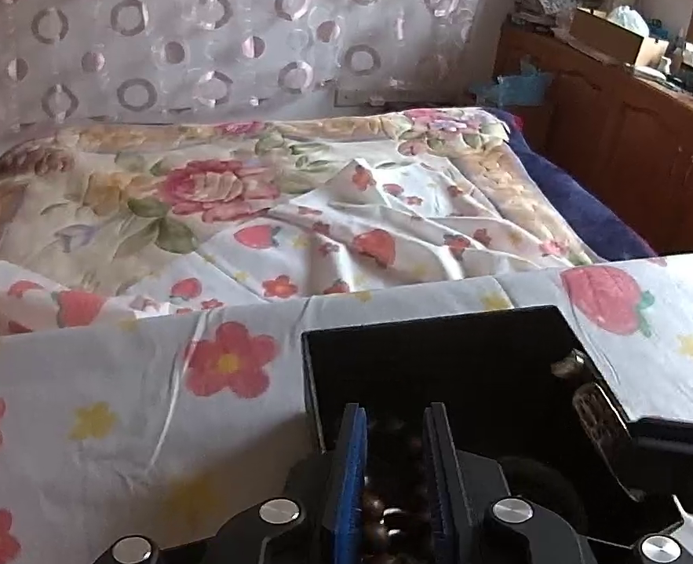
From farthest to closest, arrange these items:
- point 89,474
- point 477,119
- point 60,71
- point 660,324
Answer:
point 60,71 → point 477,119 → point 660,324 → point 89,474

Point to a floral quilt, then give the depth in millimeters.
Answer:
(238, 188), 969 millimeters

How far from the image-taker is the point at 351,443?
103mm

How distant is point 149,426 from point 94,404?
0.125 ft

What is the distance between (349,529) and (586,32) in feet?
6.38

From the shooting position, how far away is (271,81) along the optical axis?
1.85 m

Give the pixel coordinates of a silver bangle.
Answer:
[593, 407]

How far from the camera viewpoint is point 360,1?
171.6cm

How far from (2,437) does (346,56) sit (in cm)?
195.0

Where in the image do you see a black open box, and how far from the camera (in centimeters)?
[436, 345], 21.9 centimeters

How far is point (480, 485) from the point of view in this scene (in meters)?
0.09

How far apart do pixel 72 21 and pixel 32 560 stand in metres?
1.91

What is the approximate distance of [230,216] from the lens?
0.87m

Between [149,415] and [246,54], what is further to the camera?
[246,54]

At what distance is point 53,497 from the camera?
0.19 meters

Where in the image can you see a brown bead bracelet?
(396, 540)

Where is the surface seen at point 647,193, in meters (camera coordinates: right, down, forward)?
(0.988, -0.305, 1.363)

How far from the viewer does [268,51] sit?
1.76m

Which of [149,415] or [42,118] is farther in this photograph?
[42,118]

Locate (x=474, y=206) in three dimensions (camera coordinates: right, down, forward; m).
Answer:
(0.251, -0.151, 0.925)

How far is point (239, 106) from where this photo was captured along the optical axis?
187.4cm
